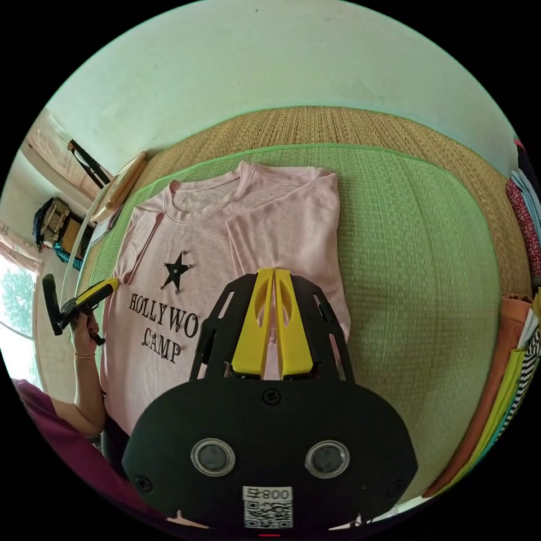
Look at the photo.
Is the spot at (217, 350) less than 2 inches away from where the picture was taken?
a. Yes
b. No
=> b.
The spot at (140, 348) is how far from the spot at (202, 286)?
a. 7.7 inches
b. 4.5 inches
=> a.
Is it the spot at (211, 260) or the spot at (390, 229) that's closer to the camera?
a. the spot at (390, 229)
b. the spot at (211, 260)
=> a.
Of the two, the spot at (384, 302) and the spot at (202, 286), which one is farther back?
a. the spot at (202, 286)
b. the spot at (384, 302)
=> a.
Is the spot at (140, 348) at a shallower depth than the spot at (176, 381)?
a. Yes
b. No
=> b.
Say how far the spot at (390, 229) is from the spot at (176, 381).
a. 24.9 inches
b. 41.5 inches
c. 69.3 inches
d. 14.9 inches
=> d.
